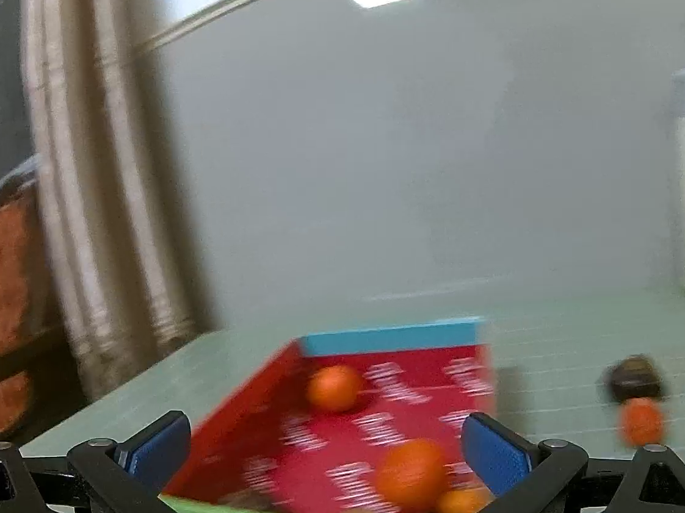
Operator: With the camera turned upside down around its lens axis, which side of the reddish-orange fruit seen at (458, 504) would the small orange seen at (333, 388) be on, left or right?
Robot: right
Operator: If the items were listed from top to bottom as they appear in the image, would the reddish-orange fruit seen at (458, 504) come after the small orange seen at (333, 388)?
Robot: yes
Operator: Would a robot that believes the small orange seen at (333, 388) is further right than the reddish-orange fruit seen at (458, 504) in this view be mistaken?
Robot: yes
Operator: Would the round orange seen at (411, 473) need a longer hook than the small orange seen at (333, 388) to pull it in to the camera?
Robot: no
